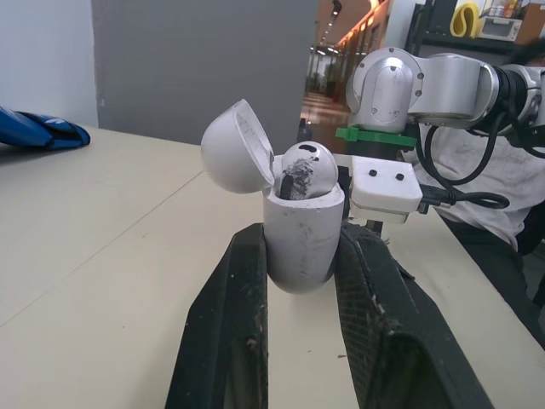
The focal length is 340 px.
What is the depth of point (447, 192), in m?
0.258
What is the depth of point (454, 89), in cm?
26.1
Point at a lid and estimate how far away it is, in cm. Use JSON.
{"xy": [237, 146], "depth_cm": 7.3}
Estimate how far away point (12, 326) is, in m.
0.216
